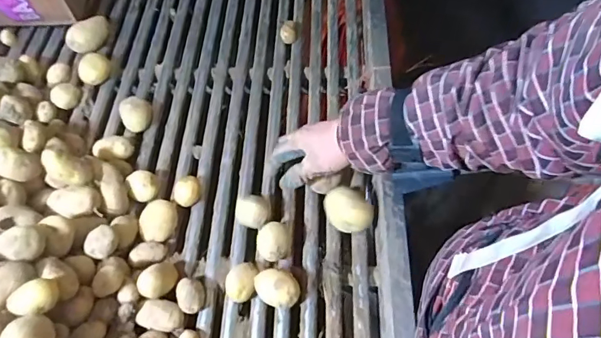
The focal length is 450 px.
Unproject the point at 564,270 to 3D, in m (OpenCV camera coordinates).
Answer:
(0.122, 0.047, 0.208)

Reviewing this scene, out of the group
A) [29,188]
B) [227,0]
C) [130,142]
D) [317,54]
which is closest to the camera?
[29,188]

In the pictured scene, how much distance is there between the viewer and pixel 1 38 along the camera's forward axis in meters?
0.769

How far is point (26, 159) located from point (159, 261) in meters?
0.199

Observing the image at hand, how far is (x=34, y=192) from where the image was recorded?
581 mm

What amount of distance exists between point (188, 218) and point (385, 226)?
0.260 metres

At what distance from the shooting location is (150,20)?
806 mm

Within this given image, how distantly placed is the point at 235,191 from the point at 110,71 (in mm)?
304

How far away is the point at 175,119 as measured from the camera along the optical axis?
26.91 inches

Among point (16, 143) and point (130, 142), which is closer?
point (16, 143)

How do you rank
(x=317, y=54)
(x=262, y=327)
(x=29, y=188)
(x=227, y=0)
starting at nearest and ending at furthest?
(x=262, y=327), (x=29, y=188), (x=317, y=54), (x=227, y=0)

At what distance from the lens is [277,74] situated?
734 mm

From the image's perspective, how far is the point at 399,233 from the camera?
0.529 m

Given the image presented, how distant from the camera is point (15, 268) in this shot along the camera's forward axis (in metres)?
0.447

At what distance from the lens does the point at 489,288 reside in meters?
0.363

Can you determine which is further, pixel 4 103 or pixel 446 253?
pixel 4 103

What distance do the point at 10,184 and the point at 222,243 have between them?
0.261 metres

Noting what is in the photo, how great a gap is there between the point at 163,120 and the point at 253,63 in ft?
0.595

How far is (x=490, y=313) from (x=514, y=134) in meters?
0.175

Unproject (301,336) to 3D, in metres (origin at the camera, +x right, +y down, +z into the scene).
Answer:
(0.002, 0.194, 0.521)

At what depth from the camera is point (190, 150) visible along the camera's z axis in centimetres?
65.0

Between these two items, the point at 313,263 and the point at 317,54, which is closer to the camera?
the point at 313,263

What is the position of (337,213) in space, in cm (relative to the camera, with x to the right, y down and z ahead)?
(4.6, 5.5, 55.1)
